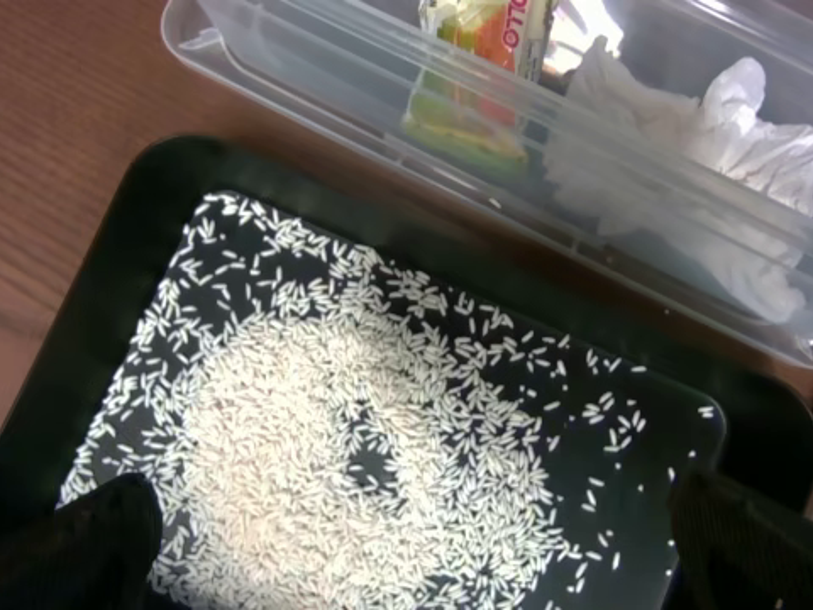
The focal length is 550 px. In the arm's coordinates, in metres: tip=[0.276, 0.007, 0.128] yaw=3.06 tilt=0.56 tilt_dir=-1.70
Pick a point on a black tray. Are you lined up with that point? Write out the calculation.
Black tray: at (190, 166)
Where the gripper would land: (397, 421)
Offset right in the picture ≈ -0.084 m
Offset up in the picture ≈ 0.103 m
Picture right, in the arm's axes = (cos(yaw), sin(yaw)) = (cos(3.06), sin(3.06)) = (-0.997, 0.082)
Picture up, in the arm's axes = (-sin(yaw), cos(yaw)) = (-0.082, -0.997)
Move = offset right · picture right + offset up · picture up = -0.084 · (-0.997, 0.082) + 0.103 · (-0.082, -0.997) = (0.075, -0.110) m
New position = tip + move = (0.276, 0.007) + (0.075, -0.110) = (0.351, -0.103) m
Length of the move = √(0.075² + (-0.110)²) = 0.133 m
Lined up (within 0.02 m)? 0.133 ≥ 0.02, so no
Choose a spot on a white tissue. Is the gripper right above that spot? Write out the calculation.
White tissue: at (769, 155)
Where the gripper would land: (397, 421)
Offset right in the picture ≈ 0.141 m
Offset up in the picture ≈ 0.104 m
Picture right, in the arm's axes = (cos(yaw), sin(yaw)) = (cos(3.06), sin(3.06)) = (-0.997, 0.082)
Picture up, in the arm's axes = (-sin(yaw), cos(yaw)) = (-0.082, -0.997)
Move = offset right · picture right + offset up · picture up = 0.141 · (-0.997, 0.082) + 0.104 · (-0.082, -0.997) = (-0.149, -0.092) m
New position = tip + move = (0.276, 0.007) + (-0.149, -0.092) = (0.127, -0.085) m
Length of the move = √((-0.149)² + (-0.092)²) = 0.175 m
Lined up (within 0.02 m)? 0.175 ≥ 0.02, so no
